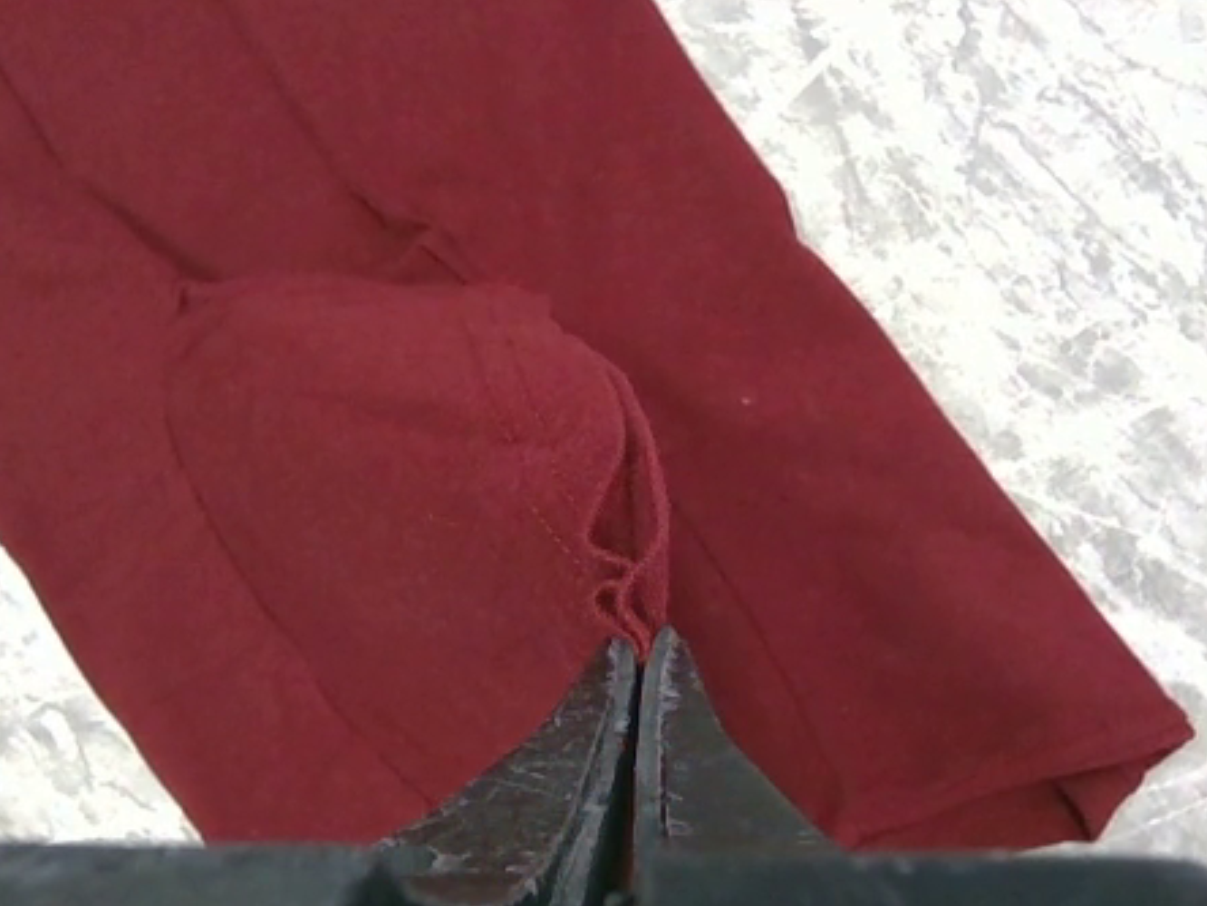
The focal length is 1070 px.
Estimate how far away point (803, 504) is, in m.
0.327
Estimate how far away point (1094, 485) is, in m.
0.342
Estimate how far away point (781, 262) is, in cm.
32.5
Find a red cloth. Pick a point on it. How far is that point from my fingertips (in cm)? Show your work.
Where the fingertips would meet: at (643, 663), depth ≈ 14.9 cm
Red cloth: at (308, 251), depth ≈ 32.0 cm
Forward = object depth - fingertip depth = 32.0 - 14.9 = 17.1 cm
Right of the fingertips ≈ -10.7 cm
Down from the fingertips ≈ -10.2 cm
Straight-line distance = √(forward² + right² + down²) = √(17.1² + (-10.7)² + (-10.2)²) = 22.6 cm
